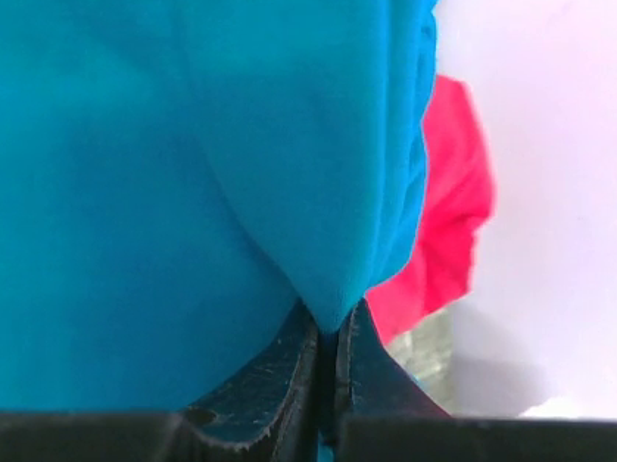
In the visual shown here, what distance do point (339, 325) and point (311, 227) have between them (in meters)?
0.025

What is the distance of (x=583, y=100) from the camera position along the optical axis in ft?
1.368

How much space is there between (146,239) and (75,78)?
4.3cm

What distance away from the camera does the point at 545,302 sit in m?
0.457

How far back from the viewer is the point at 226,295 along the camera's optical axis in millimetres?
153

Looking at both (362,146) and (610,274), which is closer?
(362,146)

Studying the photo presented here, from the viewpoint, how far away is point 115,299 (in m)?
0.160

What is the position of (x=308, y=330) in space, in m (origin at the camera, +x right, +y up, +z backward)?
(0.000, -0.020, -0.116)

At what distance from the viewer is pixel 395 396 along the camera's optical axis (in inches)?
3.24

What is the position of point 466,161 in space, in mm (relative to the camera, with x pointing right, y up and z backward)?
(103, 45, -371)

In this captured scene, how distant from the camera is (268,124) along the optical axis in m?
0.131

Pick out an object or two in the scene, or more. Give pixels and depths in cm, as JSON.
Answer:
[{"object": "teal-blue shirt", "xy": [136, 108], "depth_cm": 14.4}]

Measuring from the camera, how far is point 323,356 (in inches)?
4.10

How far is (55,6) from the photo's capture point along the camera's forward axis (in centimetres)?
14.2

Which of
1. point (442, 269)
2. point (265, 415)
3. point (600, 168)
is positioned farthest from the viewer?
point (600, 168)

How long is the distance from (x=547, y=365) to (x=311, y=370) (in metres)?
0.425

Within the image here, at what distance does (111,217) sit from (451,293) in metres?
0.275

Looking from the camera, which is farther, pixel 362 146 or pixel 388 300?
pixel 388 300
